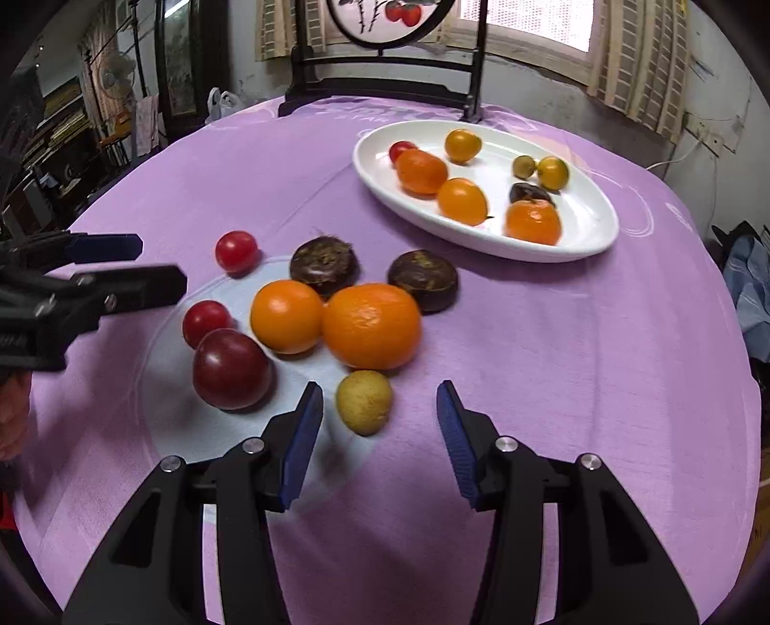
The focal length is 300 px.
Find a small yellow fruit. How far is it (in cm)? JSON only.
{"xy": [365, 401], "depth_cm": 11.6}
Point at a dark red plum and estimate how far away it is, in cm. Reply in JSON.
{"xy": [232, 368], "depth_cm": 10.9}
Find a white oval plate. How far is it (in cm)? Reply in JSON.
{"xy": [529, 252], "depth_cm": 15.9}
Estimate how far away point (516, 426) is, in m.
0.125
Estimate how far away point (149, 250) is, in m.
0.205
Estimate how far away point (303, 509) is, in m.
0.104
